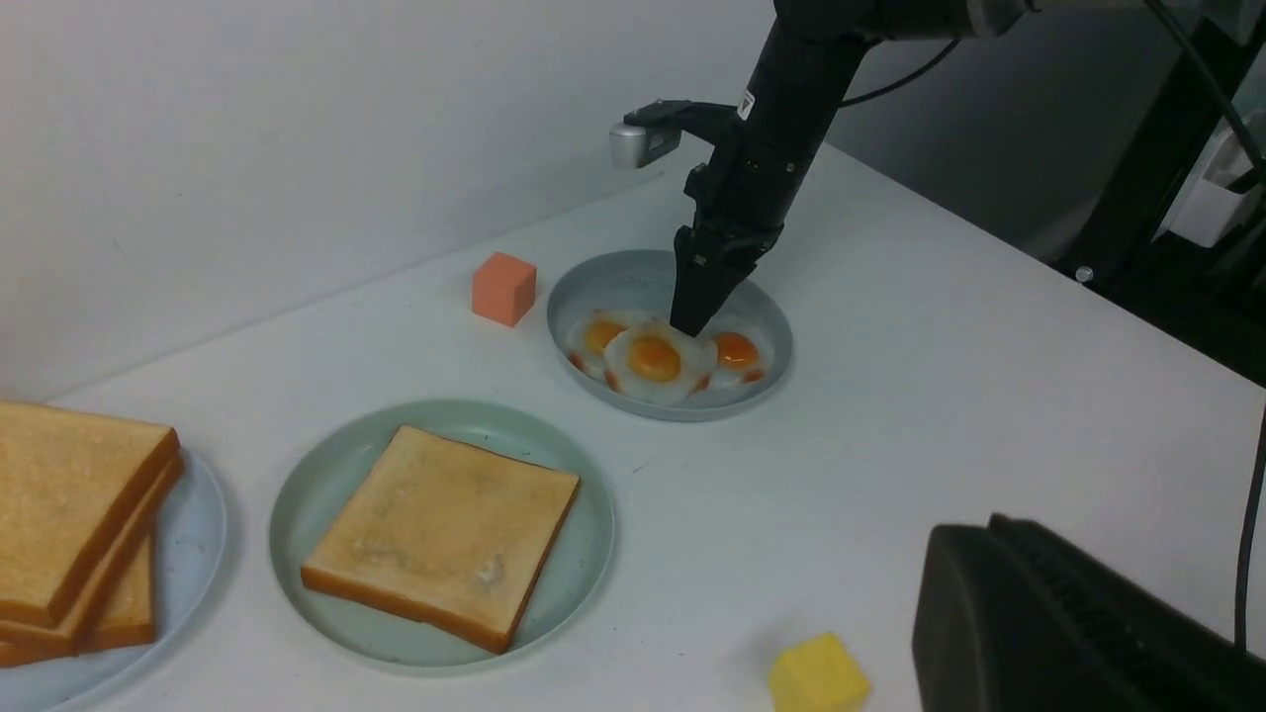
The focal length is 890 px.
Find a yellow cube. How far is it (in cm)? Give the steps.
Location: (818, 676)
Endpoints: (768, 672), (864, 672)
Size in the image = 864 - 768 = 96 px
Actual size: about 4.8 cm
Depth = focal length * actual size / size in the image = 890 * 4.8 / 96 = 44.5 cm
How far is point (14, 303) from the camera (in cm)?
51.0
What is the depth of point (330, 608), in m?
0.474
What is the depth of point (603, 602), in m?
0.503
